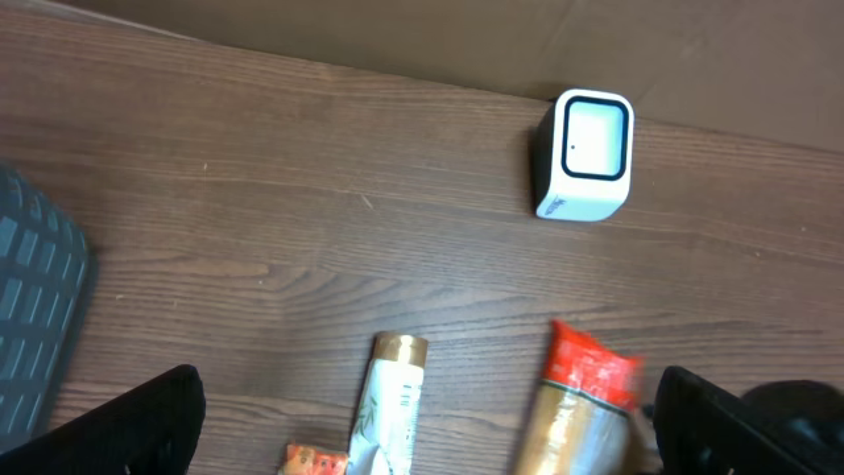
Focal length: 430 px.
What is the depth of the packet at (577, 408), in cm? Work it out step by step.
True size ≈ 9.5 cm
Opposite edges: (537, 398), (627, 421)
Apparent size = √((627 − 537)² + (421 − 398)²) = 93 px
Depth = focal length × true size ÷ apparent size = 430 × 9.5 ÷ 93 = 43.9 cm
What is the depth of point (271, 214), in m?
0.445
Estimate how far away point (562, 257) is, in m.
0.483
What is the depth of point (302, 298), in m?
0.424
